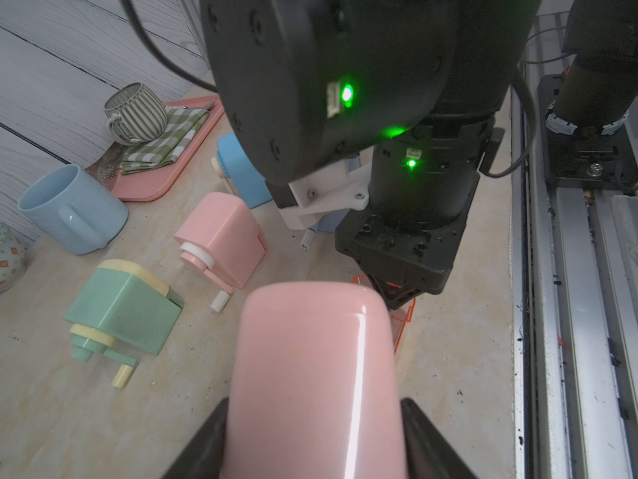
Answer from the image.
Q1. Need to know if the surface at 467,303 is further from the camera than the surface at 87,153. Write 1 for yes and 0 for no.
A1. 0

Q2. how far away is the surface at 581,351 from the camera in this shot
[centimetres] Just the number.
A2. 19.9

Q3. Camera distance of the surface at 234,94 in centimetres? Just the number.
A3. 8.6

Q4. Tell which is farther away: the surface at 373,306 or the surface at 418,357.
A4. surface at 418,357

